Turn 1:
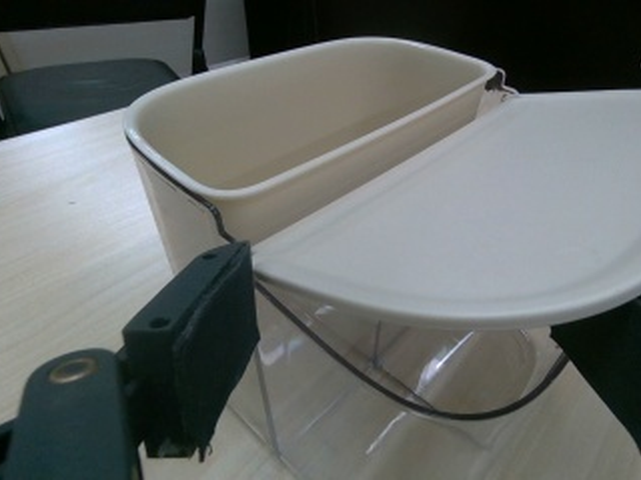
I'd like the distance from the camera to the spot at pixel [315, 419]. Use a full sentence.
The depth at the spot at pixel [315, 419] is 20.9 centimeters.

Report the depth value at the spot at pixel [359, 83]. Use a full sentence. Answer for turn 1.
By my estimate, the spot at pixel [359, 83] is 22.3 centimeters from the camera.

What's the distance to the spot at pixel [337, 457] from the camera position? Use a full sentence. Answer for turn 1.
By my estimate, the spot at pixel [337, 457] is 19.6 centimeters from the camera.

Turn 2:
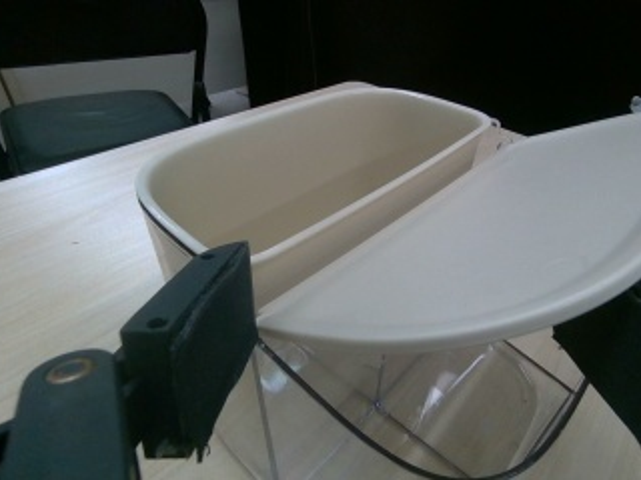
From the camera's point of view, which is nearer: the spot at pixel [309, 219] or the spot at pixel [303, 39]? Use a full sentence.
Looking at the spot at pixel [309, 219] and the spot at pixel [303, 39], the camera sits closer to the spot at pixel [309, 219].

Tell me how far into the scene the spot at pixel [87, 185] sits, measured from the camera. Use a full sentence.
In camera coordinates, the spot at pixel [87, 185] has a depth of 41.4 centimeters.

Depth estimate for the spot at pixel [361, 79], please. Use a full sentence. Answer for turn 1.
The camera is separated from the spot at pixel [361, 79] by 22.2 centimeters.

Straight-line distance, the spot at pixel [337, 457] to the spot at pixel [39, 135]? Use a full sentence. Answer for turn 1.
The spot at pixel [337, 457] and the spot at pixel [39, 135] sit about 40.0 centimeters from each other.

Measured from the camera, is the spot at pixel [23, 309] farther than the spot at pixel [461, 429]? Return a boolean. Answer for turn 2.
true

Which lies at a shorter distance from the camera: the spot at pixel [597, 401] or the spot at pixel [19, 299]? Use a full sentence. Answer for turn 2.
The spot at pixel [597, 401] and the spot at pixel [19, 299] differ in depth, and the closer of them is the spot at pixel [597, 401].

